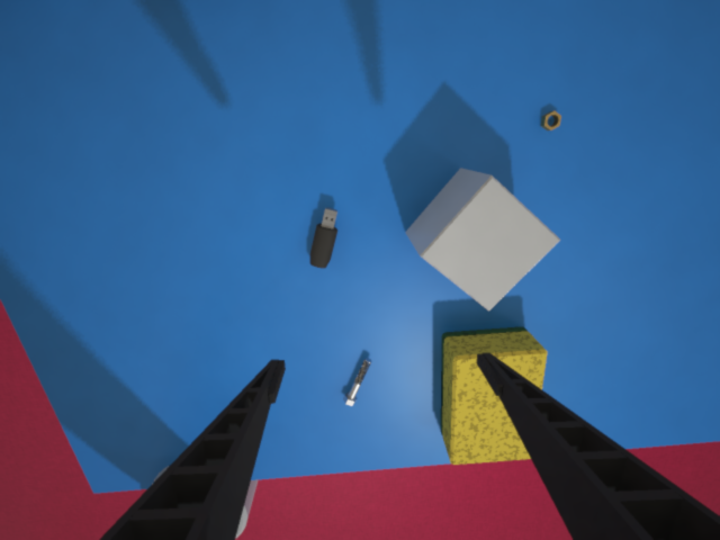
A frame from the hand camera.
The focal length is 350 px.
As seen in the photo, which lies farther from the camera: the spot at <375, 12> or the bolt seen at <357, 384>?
bolt seen at <357, 384>
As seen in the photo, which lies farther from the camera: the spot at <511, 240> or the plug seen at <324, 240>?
plug seen at <324, 240>
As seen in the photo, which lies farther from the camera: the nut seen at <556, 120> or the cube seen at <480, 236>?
nut
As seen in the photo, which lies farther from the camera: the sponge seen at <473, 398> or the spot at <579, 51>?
sponge seen at <473, 398>
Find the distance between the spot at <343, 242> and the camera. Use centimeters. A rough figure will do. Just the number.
24
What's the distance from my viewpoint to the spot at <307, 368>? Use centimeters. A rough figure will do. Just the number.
28
